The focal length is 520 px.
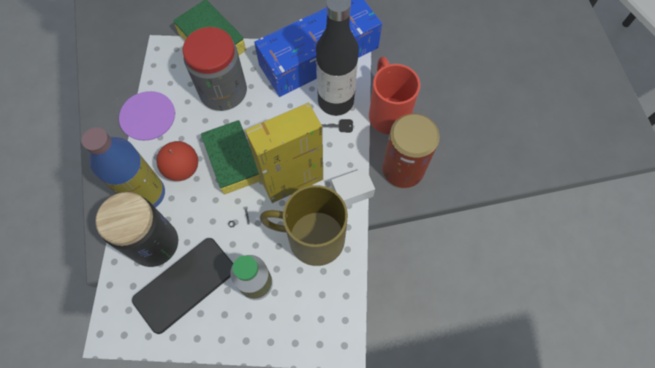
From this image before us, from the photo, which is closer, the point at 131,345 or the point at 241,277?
the point at 241,277

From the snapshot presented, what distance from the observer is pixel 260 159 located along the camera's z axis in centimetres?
63.1

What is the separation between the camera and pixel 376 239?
1645mm

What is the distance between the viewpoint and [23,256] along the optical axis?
1626 millimetres

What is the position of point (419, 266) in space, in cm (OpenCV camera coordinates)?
(28.9, 25.9, 161.3)

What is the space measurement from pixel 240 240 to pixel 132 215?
0.171m

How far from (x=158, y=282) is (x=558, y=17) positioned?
0.800 metres

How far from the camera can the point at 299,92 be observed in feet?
2.794

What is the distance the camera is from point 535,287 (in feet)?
5.213

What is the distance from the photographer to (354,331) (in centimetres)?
71.2

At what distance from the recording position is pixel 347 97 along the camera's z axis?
2.598ft

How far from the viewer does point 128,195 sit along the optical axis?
647 millimetres

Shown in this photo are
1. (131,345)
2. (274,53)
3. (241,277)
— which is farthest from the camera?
(274,53)

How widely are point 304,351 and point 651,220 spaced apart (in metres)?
1.451

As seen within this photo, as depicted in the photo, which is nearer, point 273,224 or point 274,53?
point 273,224

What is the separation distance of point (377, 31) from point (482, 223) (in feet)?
3.280

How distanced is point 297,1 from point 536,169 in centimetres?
50.0

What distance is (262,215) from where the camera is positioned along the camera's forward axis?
684 millimetres

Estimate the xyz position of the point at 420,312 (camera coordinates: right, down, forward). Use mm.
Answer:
(282, 390, 1561)

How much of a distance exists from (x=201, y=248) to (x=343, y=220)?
214 millimetres

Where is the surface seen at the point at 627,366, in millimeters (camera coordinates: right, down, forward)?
(875, 532, 1505)

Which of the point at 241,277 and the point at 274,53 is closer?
the point at 241,277

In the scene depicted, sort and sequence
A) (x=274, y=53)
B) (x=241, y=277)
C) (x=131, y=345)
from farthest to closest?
(x=274, y=53) → (x=131, y=345) → (x=241, y=277)
